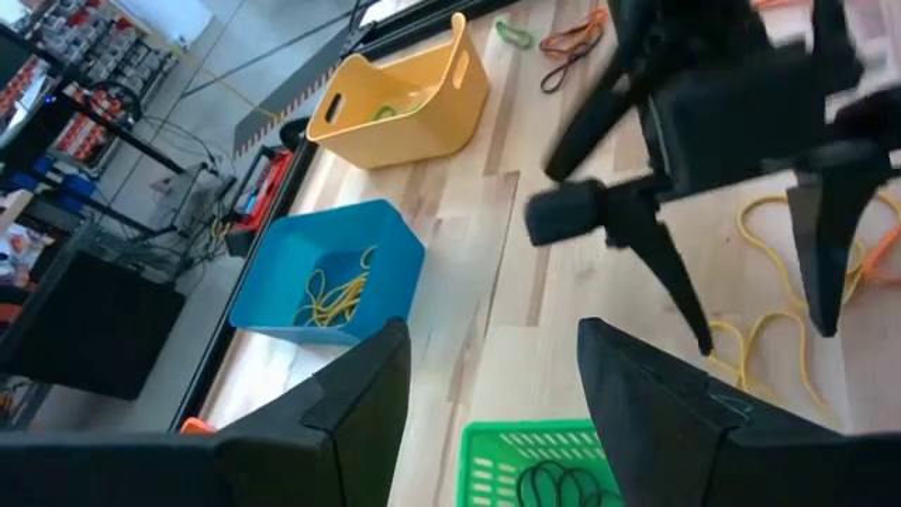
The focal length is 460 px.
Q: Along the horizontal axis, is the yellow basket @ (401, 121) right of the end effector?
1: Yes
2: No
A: 2: No
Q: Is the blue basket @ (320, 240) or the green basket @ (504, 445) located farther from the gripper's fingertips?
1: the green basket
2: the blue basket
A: 2: the blue basket
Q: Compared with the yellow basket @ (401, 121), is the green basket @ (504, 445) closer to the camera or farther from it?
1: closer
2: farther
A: 1: closer
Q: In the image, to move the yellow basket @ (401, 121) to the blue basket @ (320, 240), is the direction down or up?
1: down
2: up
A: 1: down
